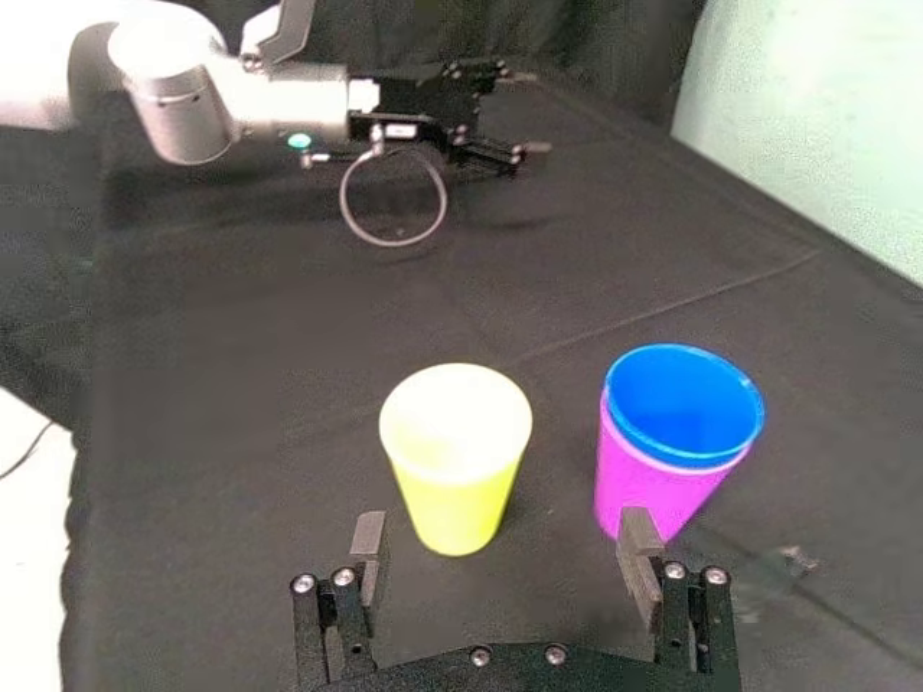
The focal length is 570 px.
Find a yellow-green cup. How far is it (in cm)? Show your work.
Location: (456, 421)
Opposite edges: (417, 533), (475, 364)
Size in the image = sqrt((475 - 417)**2 + (533 - 364)**2) = 179 px
Real size ~ 8.8 cm
Depth = focal length * real size / size in the image = 570 * 8.8 / 179 = 28.0 cm
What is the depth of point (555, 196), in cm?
54.9
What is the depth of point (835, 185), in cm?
77.4
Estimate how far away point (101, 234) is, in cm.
49.1
